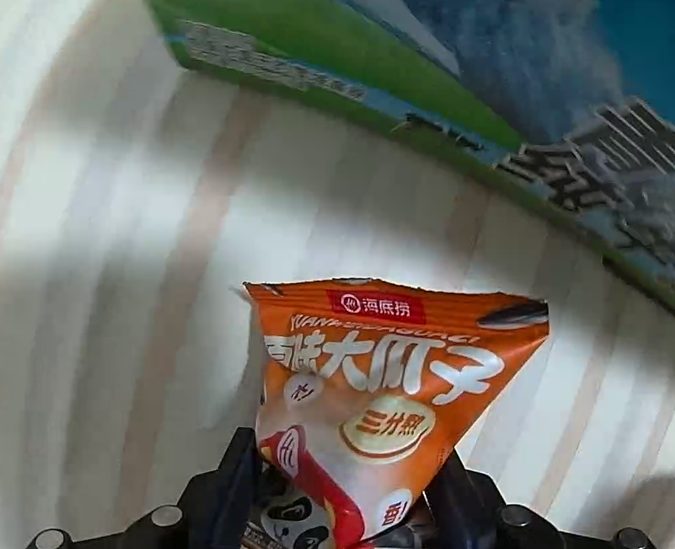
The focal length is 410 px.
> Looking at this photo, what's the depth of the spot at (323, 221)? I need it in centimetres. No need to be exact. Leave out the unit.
10
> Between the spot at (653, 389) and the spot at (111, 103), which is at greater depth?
spot at (653, 389)
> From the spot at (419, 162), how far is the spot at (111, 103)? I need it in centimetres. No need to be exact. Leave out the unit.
8
